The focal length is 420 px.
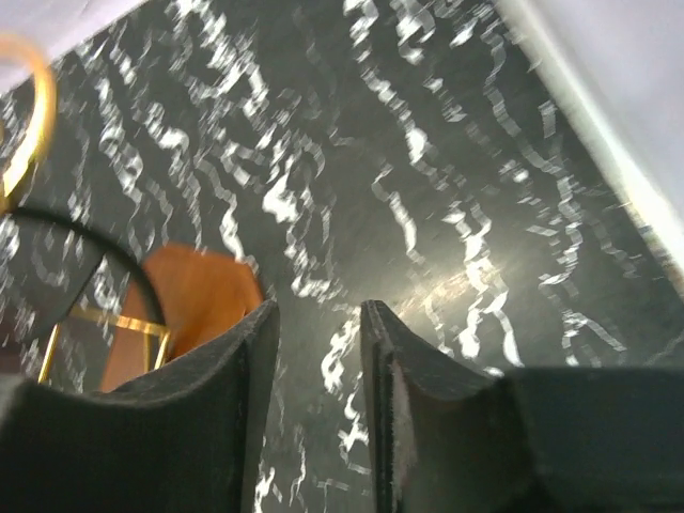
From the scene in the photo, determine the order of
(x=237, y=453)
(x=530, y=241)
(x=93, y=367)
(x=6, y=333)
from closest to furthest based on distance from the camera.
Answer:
(x=237, y=453)
(x=530, y=241)
(x=93, y=367)
(x=6, y=333)

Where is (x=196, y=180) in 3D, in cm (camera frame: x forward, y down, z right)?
(39.5, -7.6, -13.8)

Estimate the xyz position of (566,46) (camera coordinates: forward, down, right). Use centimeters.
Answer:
(32.1, -16.5, 17.3)

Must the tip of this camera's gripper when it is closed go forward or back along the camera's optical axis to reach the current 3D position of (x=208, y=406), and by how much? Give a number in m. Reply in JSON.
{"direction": "back", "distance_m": 0.081}

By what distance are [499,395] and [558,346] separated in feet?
0.946

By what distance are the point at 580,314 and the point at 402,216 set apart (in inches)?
5.74

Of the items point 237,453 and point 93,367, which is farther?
point 93,367

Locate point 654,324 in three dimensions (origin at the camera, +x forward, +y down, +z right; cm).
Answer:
(27.6, 4.2, 20.7)

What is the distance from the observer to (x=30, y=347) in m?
0.413

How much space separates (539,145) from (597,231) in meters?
0.076

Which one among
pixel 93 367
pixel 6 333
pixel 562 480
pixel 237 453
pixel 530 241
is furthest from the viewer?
pixel 6 333

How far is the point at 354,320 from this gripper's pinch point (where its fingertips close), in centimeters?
18.5

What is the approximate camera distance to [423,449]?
0.187ft

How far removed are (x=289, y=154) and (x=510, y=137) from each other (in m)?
0.184

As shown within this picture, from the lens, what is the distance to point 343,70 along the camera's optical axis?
14.66 inches

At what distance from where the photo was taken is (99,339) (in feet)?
1.289

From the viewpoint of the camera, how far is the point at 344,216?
0.348 m

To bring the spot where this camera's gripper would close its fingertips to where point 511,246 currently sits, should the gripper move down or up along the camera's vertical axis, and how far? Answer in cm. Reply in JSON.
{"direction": "up", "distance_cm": 2.7}

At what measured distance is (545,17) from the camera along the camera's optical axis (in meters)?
0.330

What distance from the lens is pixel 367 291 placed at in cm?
33.2

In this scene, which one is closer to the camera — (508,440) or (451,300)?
(508,440)

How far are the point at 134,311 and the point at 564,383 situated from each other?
394 millimetres

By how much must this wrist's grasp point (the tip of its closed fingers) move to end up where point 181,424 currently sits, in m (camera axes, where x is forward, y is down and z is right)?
(-0.094, 0.005, -0.013)

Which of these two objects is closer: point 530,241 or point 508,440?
point 508,440

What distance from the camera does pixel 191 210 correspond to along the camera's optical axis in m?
0.390

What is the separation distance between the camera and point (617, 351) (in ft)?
0.917
